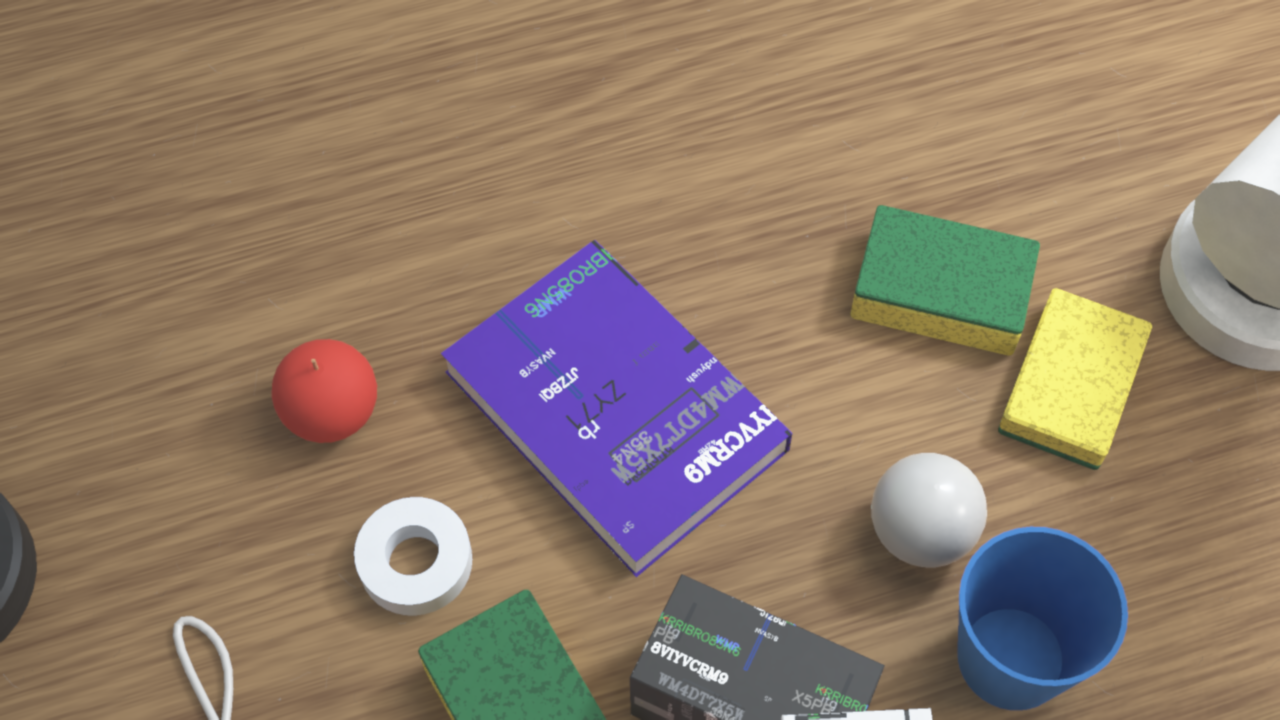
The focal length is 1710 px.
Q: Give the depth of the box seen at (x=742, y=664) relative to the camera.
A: I'd estimate 917 mm.
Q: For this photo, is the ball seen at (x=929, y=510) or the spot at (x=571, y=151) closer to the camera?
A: The ball seen at (x=929, y=510), it seems.
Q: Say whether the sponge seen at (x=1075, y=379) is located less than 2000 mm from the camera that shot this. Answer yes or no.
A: yes
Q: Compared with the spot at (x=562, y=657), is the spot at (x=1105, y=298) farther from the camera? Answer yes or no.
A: yes
